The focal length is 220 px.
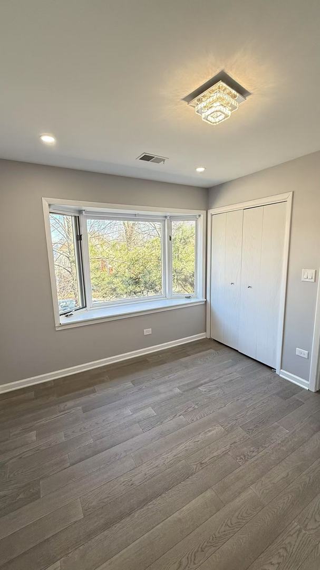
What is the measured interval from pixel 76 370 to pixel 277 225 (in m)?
3.02

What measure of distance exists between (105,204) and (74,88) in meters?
1.49

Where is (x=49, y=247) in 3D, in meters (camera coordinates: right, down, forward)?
(-1.25, -0.43, 2.49)

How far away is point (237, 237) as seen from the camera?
3.05 meters

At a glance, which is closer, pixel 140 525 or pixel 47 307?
pixel 140 525

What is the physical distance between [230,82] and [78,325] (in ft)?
8.65

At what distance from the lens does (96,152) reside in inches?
83.6

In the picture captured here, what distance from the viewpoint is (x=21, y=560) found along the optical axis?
112 centimetres

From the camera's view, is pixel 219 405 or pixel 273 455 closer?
pixel 273 455

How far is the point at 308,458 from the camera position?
1626 mm

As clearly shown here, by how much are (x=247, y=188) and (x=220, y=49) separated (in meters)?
2.04

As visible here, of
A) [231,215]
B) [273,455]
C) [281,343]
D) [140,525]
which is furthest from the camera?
[231,215]

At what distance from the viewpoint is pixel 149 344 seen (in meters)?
3.30

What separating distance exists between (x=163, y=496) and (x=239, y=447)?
684 millimetres

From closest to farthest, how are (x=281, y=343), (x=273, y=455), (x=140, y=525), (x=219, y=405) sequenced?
(x=140, y=525) → (x=273, y=455) → (x=219, y=405) → (x=281, y=343)

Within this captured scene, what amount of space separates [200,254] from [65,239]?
6.71 ft

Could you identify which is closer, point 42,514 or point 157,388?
point 42,514

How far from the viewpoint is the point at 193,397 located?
230 cm

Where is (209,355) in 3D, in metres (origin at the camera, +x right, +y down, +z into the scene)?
(0.71, 1.02, 3.18)

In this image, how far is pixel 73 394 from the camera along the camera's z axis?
2.40 m

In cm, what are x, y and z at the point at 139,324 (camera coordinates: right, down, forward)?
(-29, 58, 318)

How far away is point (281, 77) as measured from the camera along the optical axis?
1185 mm

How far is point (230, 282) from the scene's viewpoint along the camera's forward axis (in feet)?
10.7
